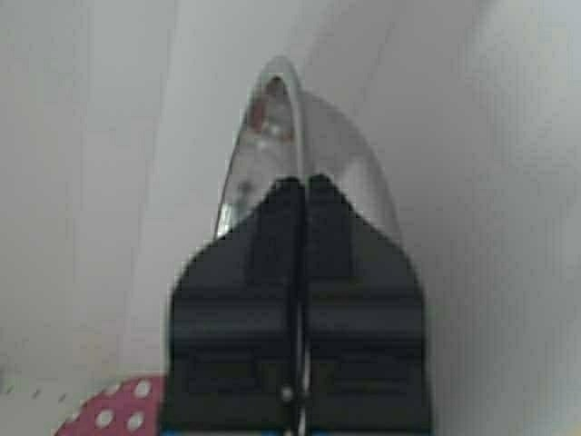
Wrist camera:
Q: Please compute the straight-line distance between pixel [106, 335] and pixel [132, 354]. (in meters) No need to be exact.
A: 0.05
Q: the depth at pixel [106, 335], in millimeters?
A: 659
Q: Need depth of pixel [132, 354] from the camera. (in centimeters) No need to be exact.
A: 69
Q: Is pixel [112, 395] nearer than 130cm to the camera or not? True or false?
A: True.
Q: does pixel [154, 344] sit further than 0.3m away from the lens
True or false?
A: True.
